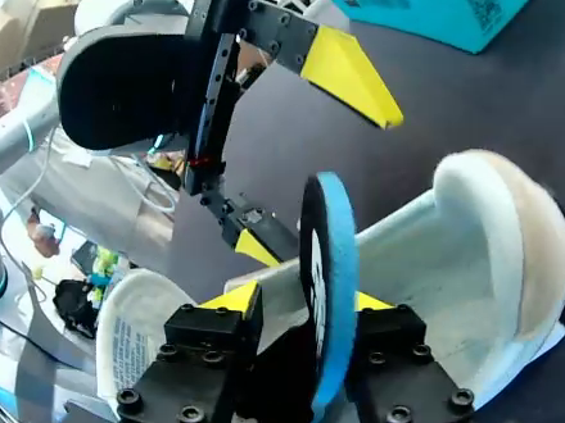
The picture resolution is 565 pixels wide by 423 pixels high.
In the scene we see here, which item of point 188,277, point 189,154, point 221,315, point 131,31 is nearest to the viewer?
point 221,315

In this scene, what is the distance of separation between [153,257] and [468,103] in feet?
3.404

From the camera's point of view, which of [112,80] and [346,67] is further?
[112,80]

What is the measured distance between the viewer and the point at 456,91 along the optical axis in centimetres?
19.0

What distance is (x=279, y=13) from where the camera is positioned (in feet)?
0.284

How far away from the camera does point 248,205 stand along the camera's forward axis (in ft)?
0.532

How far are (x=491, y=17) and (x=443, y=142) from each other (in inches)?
5.83

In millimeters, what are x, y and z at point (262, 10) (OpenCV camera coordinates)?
(-10, -84, 91)

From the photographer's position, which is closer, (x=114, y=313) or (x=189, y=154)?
(x=114, y=313)

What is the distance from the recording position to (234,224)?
0.496ft

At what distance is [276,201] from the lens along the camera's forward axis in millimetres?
342

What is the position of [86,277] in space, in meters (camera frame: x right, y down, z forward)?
(-1.560, 0.568, 1.701)

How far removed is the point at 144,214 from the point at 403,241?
98.1 centimetres

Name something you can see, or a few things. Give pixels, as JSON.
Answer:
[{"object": "black insole", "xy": [326, 230]}]

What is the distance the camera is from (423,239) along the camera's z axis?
3.86 inches

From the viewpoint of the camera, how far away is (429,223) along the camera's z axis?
9.2cm

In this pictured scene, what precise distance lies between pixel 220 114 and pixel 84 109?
0.272ft

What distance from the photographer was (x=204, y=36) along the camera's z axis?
107mm
